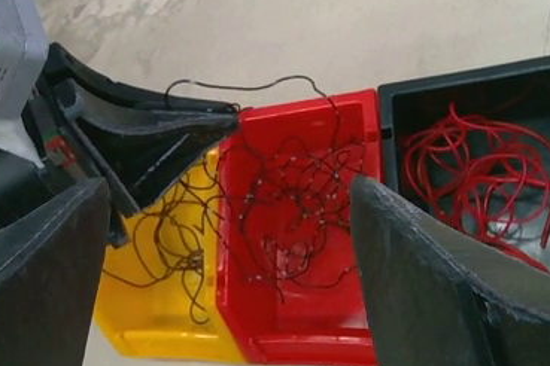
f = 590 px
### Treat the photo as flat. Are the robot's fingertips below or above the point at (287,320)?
The robot's fingertips appear above the point at (287,320) in the photo.

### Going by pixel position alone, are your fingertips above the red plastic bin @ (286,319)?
Yes.

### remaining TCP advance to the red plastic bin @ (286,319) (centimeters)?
Looking down the gripper's axis, the fingertips are behind the red plastic bin @ (286,319) by 9 centimeters.

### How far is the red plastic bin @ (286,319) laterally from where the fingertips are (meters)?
Lining my fingers up with the red plastic bin @ (286,319) takes a sideways move of 0.04 meters to the right.

